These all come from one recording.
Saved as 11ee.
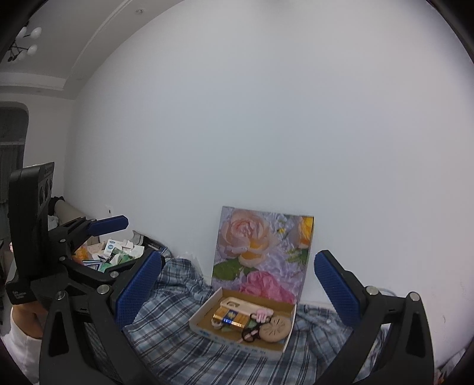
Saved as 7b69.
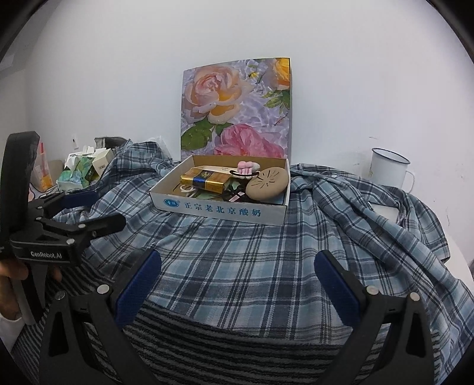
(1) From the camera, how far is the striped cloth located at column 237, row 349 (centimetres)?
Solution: 11.3
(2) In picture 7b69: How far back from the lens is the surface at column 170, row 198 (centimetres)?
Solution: 29.7
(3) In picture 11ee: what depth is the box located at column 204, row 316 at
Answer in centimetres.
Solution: 42.9
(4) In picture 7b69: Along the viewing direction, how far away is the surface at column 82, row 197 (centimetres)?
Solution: 18.3
